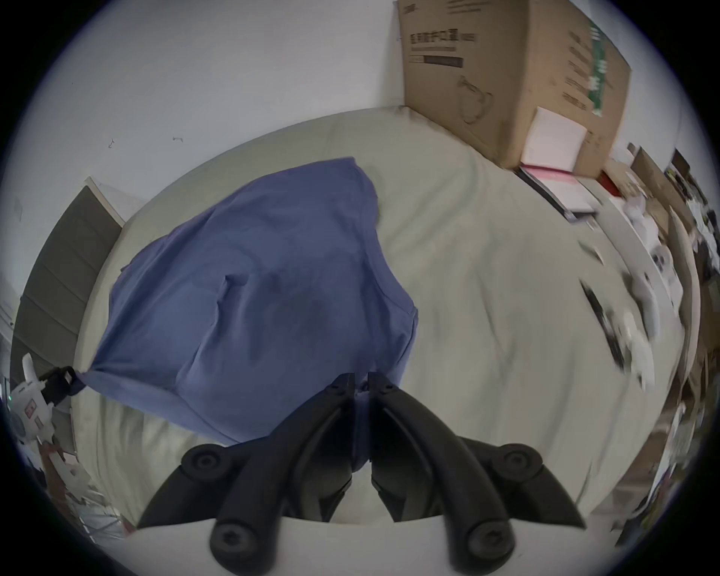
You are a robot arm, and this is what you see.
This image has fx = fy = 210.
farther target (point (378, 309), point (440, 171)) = Point (440, 171)
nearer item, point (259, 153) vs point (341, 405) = Point (341, 405)
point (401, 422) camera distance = 6.5 cm
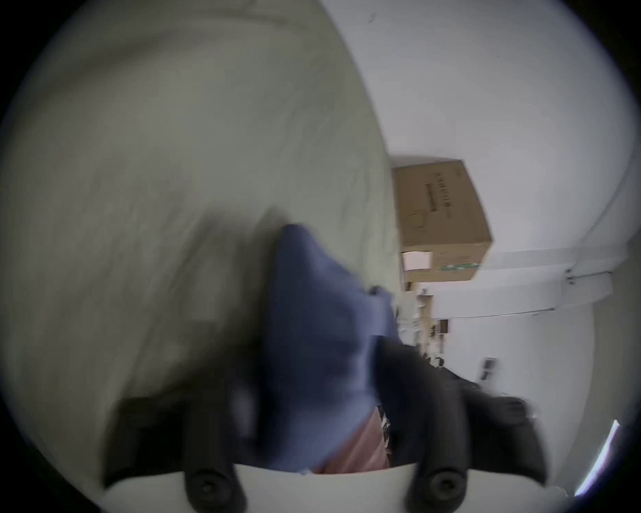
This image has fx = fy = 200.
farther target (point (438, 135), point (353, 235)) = Point (438, 135)
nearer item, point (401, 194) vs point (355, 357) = Point (355, 357)
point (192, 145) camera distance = 6.3 cm
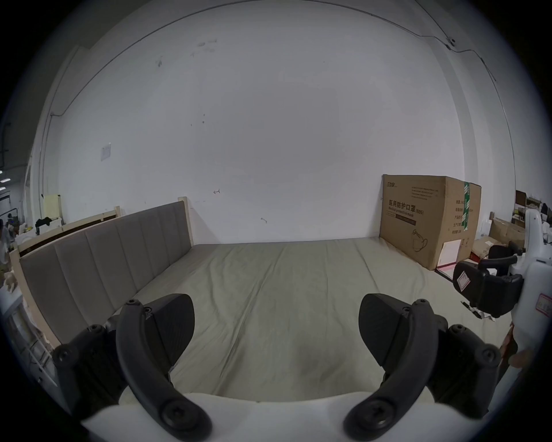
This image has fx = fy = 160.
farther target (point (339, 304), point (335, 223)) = Point (335, 223)
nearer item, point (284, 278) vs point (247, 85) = Point (284, 278)
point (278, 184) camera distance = 110.5 cm
